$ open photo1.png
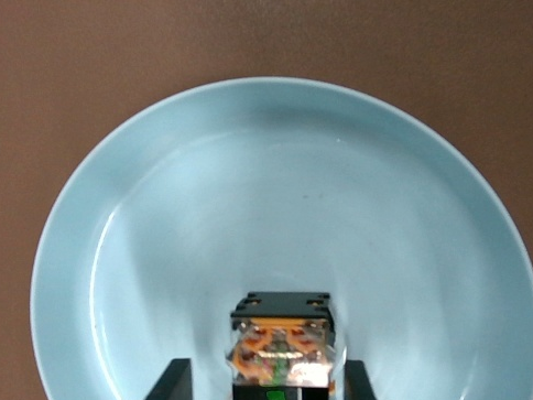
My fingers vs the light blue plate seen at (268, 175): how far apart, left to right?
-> Right: 0.1 centimetres
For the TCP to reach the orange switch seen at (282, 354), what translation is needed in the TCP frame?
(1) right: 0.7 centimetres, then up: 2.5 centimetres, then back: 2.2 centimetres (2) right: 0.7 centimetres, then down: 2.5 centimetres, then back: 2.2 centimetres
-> 1
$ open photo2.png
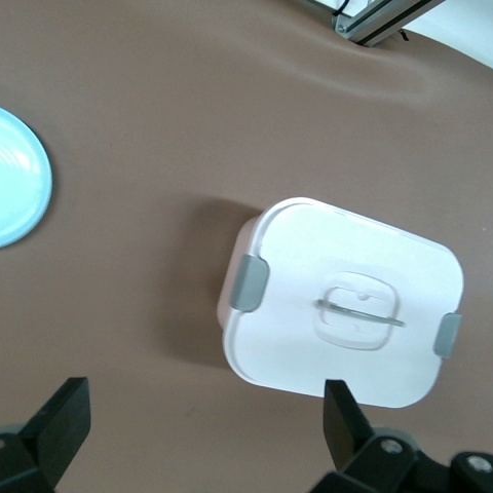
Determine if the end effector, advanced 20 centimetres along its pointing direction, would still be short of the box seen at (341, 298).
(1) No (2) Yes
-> 2
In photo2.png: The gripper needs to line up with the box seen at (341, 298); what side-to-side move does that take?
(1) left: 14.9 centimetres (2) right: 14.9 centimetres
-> 2
